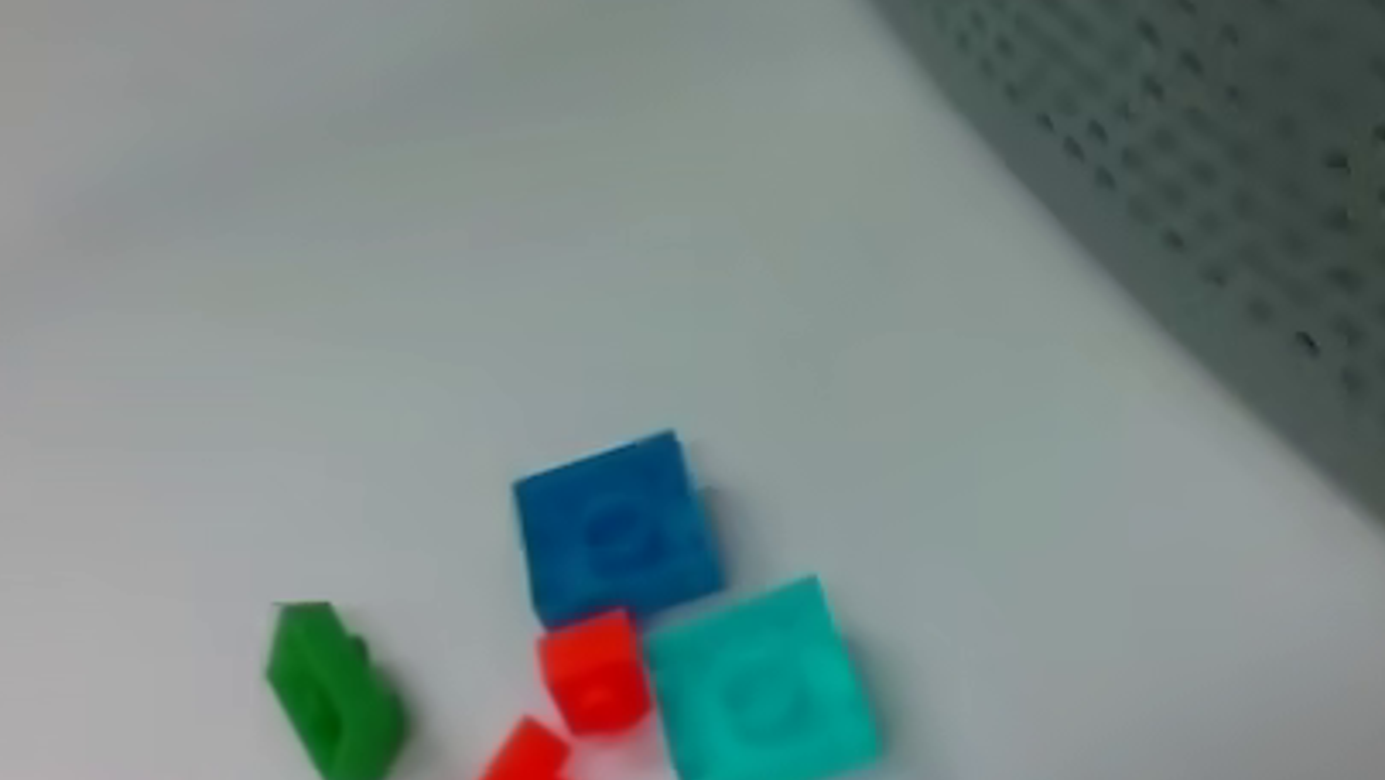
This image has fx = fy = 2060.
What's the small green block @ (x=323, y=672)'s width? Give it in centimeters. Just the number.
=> 1.7
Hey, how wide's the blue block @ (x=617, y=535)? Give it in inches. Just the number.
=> 1.2
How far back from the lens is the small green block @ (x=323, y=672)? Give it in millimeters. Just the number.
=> 342
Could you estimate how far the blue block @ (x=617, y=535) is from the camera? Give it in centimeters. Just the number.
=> 35.7
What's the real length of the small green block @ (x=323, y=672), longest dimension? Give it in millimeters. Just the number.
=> 33
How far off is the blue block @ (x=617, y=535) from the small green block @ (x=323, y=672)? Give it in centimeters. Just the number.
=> 5.4
